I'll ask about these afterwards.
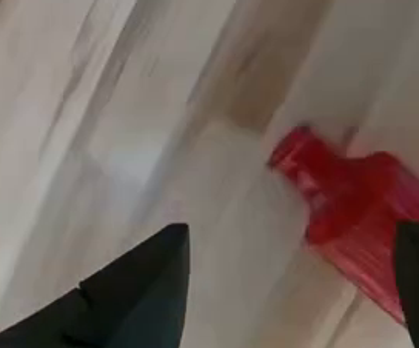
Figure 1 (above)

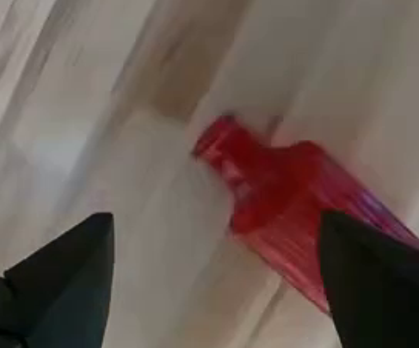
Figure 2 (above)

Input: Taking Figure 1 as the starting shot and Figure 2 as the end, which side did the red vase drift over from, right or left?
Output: Right.
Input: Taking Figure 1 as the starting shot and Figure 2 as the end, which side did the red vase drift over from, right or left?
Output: Right.
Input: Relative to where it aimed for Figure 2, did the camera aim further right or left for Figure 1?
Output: Left.
